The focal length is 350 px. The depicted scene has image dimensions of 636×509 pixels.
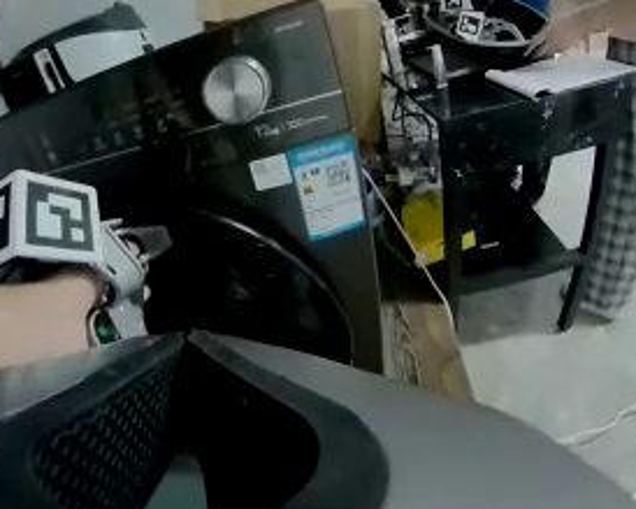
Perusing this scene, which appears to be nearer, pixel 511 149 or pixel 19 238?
pixel 19 238

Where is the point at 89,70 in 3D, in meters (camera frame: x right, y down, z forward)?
(-0.804, -0.656, 0.966)

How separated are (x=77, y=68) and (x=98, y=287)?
1.222m

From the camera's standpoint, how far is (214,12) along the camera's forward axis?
33.03 inches

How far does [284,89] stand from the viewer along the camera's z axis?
0.310 meters

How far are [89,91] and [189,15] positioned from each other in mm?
1430

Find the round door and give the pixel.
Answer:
(268, 275)

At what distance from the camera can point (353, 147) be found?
0.356 meters

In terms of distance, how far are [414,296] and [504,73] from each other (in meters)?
0.680

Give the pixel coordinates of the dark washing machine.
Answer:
(228, 152)

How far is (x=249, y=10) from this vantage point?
843mm

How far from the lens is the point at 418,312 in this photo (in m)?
1.130

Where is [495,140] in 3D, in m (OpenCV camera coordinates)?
(0.396, -0.223, 0.755)

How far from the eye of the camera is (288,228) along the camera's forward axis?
0.396 metres

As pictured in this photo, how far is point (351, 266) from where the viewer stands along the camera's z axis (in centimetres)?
43.9

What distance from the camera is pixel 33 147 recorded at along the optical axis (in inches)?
12.39

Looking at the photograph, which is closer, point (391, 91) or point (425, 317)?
point (425, 317)

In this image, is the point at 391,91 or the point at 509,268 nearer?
the point at 509,268

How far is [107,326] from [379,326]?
1.202 feet
